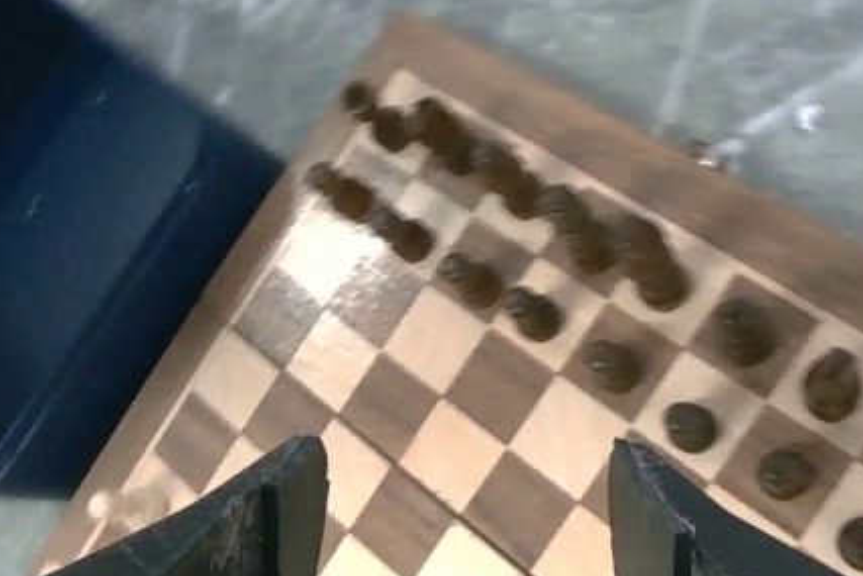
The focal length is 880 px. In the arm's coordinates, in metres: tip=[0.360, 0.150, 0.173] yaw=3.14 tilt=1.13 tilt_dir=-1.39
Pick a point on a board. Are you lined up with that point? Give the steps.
Board: at (332, 346)
Where the gripper would land if lowered vertically: (664, 506)
Gap right in the image ≈ -0.116 m
Gap up in the image ≈ 0.060 m
Image right, in the arm's axes = (cos(yaw), sin(yaw)) = (cos(3.14), sin(3.14)) = (-1.000, 0.002)
Image up, in the arm's axes = (-sin(yaw), cos(yaw)) = (-0.002, -1.000)
Move = gap right * image right + gap up * image up = -0.116 * (-1.000, 0.002) + 0.060 * (-0.002, -1.000) = (0.116, -0.060) m
Target = tip + move = (0.360, 0.150) + (0.116, -0.060) = (0.476, 0.090) m
Length of the move = sqrt(0.116^2 + (-0.060)^2) = 0.131 m
Lined up (within 0.02 m)? 0.131 >= 0.02, so no
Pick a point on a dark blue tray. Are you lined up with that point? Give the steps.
Dark blue tray: at (17, 235)
Where the gripper would land if lowered vertically: (664, 506)
Gap right in the image ≈ -0.317 m
Gap up in the image ≈ 0.139 m
Image right, in the arm's axes = (cos(yaw), sin(yaw)) = (cos(3.14), sin(3.14)) = (-1.000, 0.002)
Image up, in the arm's axes = (-sin(yaw), cos(yaw)) = (-0.002, -1.000)
Move = gap right * image right + gap up * image up = -0.317 * (-1.000, 0.002) + 0.139 * (-0.002, -1.000) = (0.317, -0.140) m
Target = tip + move = (0.360, 0.150) + (0.317, -0.140) = (0.677, 0.010) m
Length of the move = sqrt(0.317^2 + (-0.140)^2) = 0.347 m
Lined up (within 0.02 m)? 0.347 >= 0.02, so no
